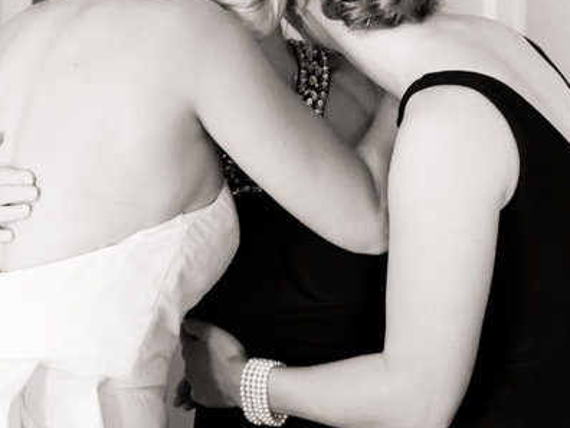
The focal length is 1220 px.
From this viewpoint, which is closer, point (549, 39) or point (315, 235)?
point (315, 235)

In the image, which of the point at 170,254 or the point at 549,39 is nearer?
the point at 170,254

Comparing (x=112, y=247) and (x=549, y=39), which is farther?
(x=549, y=39)

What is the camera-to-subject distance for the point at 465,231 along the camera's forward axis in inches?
57.5

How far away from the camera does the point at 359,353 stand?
1.87 meters

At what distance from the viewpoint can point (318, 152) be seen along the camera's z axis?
5.34 ft

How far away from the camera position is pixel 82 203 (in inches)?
63.0

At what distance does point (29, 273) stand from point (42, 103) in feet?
0.76

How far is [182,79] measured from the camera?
1.57 metres

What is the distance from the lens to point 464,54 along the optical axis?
1.57m

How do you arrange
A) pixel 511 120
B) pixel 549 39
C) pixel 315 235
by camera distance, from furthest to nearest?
pixel 549 39 → pixel 315 235 → pixel 511 120

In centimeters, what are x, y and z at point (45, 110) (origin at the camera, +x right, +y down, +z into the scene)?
(-32, -14, 163)

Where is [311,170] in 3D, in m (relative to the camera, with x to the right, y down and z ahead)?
(0.03, -0.06, 1.61)

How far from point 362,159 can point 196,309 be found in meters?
0.37

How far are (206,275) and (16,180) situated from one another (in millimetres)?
292

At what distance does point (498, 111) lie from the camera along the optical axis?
1480mm

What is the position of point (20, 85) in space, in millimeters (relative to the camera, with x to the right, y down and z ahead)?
(-370, -179, 1685)

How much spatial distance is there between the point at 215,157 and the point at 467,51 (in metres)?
0.37

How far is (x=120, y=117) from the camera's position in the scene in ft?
5.16

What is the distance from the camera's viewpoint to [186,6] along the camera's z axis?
1.61 meters

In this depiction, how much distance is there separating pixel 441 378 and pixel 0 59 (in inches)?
30.9

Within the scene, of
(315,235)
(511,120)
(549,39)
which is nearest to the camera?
(511,120)

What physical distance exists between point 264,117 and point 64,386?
17.1 inches
